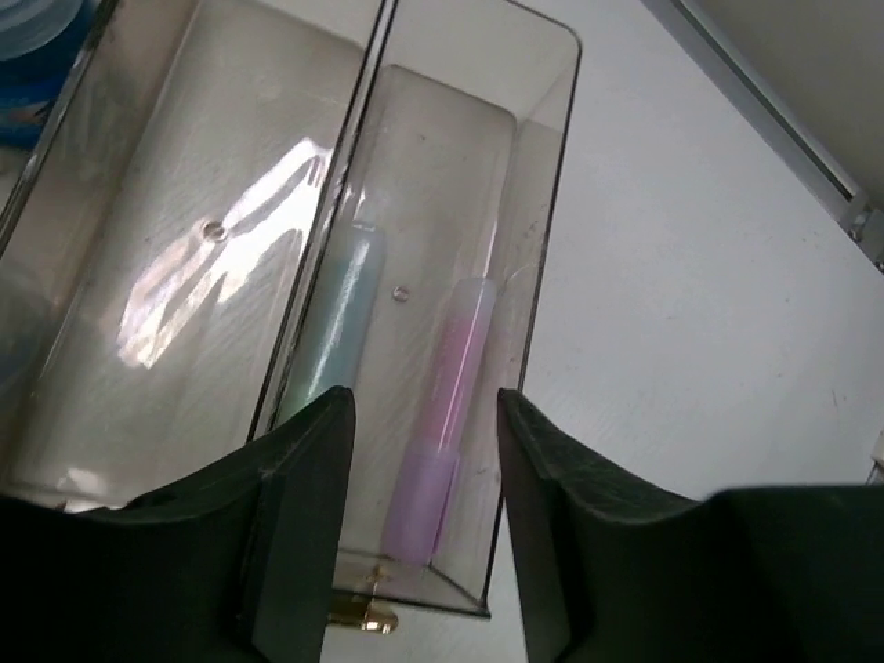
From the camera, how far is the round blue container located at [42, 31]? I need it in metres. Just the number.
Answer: 0.158
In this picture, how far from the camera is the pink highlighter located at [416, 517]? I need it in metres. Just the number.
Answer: 0.210
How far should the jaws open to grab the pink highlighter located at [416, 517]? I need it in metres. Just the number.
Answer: 0.019
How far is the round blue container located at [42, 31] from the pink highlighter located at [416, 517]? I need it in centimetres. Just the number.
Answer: 19.9
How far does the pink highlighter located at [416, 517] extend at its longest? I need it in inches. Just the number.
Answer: 5.0
